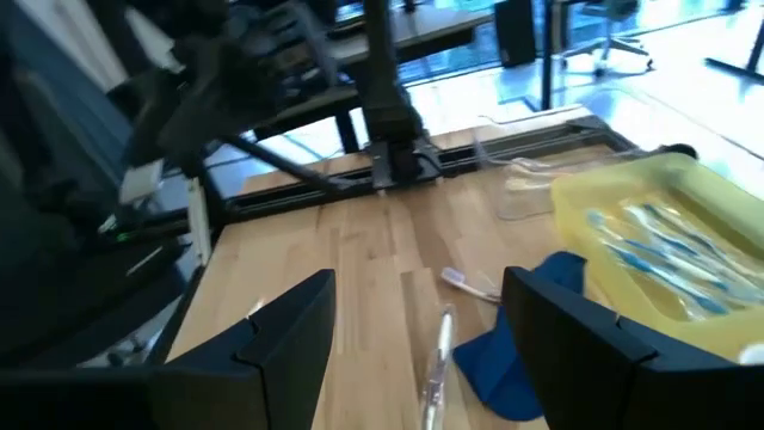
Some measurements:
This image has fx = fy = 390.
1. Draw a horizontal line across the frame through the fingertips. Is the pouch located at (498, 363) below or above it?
The pouch located at (498, 363) appears below the fingertips in the frame.
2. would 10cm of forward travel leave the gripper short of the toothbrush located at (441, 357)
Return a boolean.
true
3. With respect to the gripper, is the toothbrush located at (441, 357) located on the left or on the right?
Hmm, right.
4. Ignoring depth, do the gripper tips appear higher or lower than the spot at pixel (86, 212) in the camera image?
In the camera image, the gripper tips appear lower than the spot at pixel (86, 212).
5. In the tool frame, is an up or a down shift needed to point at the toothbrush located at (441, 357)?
Move down.
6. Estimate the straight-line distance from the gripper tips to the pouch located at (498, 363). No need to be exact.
Close to 32cm.
